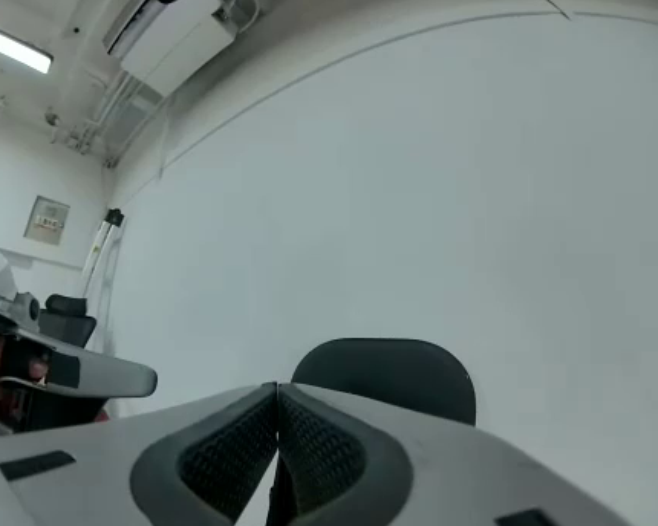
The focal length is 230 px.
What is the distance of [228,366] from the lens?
2.255 feet

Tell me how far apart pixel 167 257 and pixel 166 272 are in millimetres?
86

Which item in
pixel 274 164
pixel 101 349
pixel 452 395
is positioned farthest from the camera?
pixel 101 349

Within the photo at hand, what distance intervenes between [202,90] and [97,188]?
1.855m

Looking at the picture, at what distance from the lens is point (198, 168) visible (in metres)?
1.066

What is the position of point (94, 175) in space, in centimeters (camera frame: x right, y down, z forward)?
(-270.7, -109.9, 175.6)

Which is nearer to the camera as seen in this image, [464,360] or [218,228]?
[464,360]

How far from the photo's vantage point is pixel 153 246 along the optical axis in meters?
1.098

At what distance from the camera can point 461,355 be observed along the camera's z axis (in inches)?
18.12

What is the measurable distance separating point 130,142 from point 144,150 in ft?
1.725

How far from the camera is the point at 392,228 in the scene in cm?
59.1

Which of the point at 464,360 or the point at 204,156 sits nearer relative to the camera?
the point at 464,360

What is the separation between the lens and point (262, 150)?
0.875 metres

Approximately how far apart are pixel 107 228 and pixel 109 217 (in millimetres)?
91

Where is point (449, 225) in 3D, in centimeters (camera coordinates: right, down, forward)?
(28.6, -8.7, 53.7)

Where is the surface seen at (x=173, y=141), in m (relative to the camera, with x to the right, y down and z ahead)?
(-1.104, -0.927, 1.340)

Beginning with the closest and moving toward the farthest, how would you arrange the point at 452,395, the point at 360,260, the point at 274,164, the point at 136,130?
the point at 452,395 < the point at 360,260 < the point at 274,164 < the point at 136,130

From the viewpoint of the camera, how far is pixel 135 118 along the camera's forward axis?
1.564m

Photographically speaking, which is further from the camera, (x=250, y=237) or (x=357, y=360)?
(x=250, y=237)

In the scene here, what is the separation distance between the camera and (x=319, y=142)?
0.763 m

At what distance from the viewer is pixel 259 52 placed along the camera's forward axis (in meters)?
1.166

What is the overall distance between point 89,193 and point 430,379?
3.357 meters

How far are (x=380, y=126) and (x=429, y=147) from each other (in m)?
0.176
